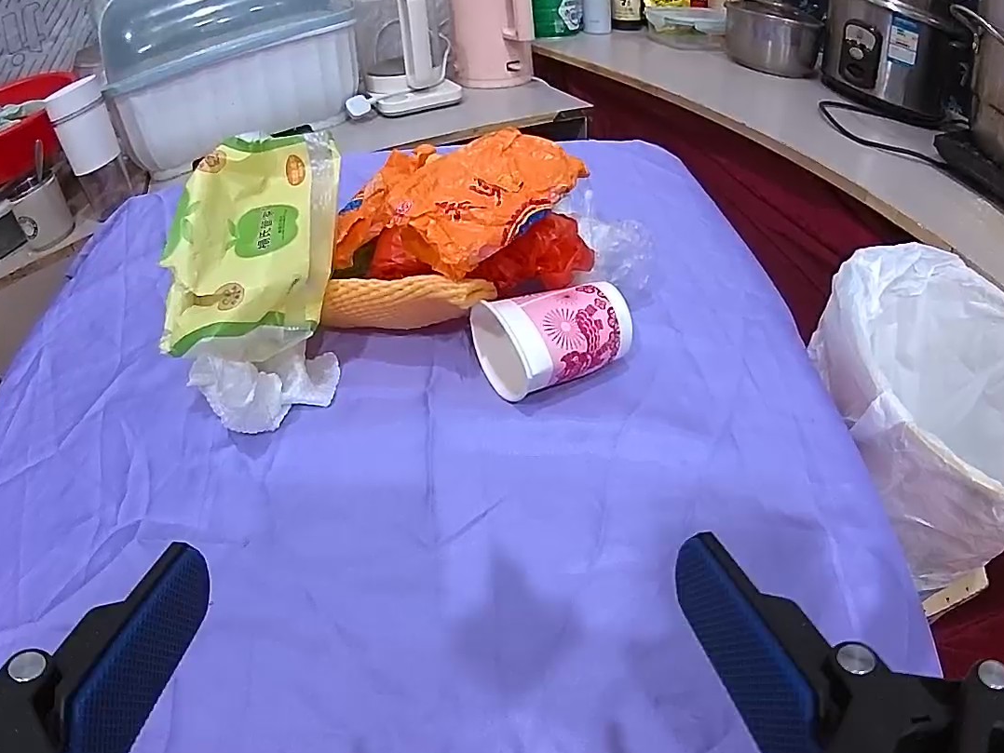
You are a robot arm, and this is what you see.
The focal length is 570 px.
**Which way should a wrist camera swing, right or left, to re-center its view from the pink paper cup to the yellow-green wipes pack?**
left

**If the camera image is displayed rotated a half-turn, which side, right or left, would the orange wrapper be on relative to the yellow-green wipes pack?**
left

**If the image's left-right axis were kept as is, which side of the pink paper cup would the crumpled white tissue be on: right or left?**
left

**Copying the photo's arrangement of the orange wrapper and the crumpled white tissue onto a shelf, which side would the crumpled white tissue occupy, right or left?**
left

